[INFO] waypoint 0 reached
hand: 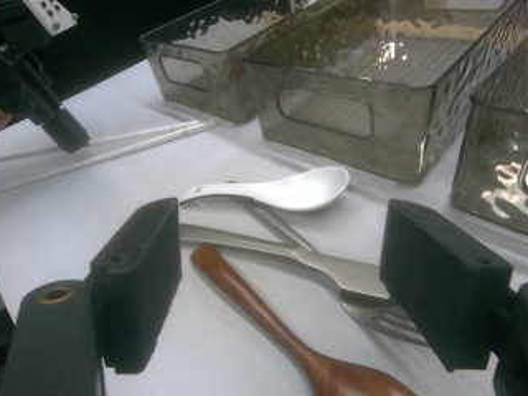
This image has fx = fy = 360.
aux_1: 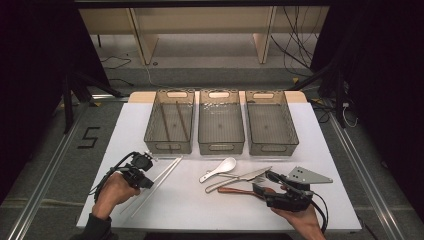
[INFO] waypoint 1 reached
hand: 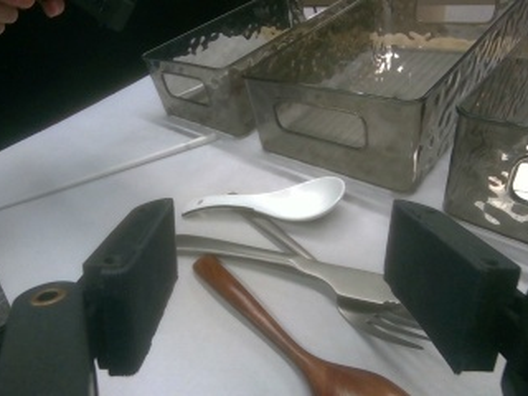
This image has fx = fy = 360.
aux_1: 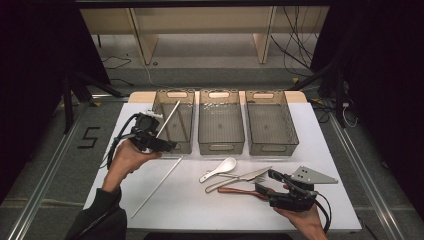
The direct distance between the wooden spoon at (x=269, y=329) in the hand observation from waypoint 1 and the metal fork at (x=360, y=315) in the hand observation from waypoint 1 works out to 0.051m.
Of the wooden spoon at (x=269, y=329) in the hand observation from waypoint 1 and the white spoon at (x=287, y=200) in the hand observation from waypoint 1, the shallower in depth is the wooden spoon.
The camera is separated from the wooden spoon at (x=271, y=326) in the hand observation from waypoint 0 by 0.193m.
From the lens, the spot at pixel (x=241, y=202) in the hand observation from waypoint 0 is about 0.276m away.
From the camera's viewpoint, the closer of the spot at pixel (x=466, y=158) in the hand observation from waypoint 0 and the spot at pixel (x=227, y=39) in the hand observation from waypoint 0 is the spot at pixel (x=466, y=158) in the hand observation from waypoint 0.
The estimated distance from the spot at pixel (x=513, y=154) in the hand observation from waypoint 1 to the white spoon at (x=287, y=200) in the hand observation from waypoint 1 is 0.142m.
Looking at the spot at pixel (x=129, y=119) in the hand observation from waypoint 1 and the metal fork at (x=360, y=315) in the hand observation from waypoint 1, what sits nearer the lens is the metal fork at (x=360, y=315) in the hand observation from waypoint 1.
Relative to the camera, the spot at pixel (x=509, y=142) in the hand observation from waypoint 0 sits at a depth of 0.185m.
